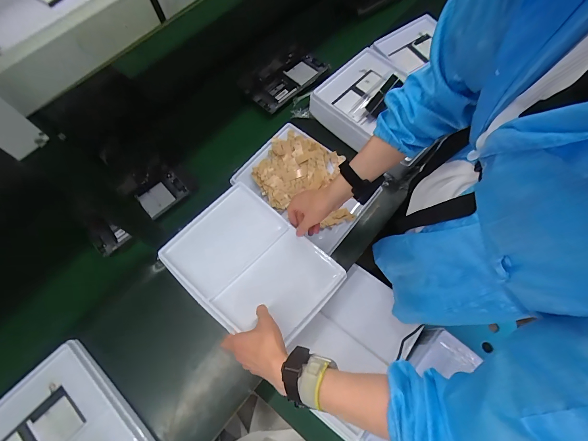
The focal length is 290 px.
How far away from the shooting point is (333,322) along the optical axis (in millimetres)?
709

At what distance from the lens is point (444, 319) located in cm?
53.8

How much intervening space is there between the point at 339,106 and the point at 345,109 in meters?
0.02

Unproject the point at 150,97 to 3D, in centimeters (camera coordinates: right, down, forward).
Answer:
(-47.9, -41.2, 97.4)

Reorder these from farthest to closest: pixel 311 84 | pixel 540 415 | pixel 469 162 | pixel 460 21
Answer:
pixel 311 84
pixel 469 162
pixel 460 21
pixel 540 415

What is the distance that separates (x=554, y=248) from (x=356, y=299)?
54.8 centimetres

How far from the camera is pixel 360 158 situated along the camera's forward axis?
0.52 metres

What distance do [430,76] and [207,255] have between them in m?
0.51

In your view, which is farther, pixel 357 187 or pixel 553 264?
pixel 357 187

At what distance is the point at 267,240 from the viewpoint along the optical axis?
2.099 feet

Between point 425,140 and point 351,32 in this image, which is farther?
point 351,32

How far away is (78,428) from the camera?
561 mm

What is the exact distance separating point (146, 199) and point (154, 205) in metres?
0.03

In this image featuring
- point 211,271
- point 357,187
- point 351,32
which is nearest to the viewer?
point 357,187

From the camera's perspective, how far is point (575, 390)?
0.19 m

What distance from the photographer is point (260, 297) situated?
55.8 cm

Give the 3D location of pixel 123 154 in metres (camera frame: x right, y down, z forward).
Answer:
(-0.613, -0.240, 1.052)

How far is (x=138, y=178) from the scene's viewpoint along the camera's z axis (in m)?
0.78

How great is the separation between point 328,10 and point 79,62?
92.8 cm

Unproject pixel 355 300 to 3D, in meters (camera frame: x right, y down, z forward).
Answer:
(0.156, 0.202, 0.735)

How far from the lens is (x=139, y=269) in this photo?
0.69 m

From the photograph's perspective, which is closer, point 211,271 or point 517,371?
point 517,371

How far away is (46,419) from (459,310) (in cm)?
79.8
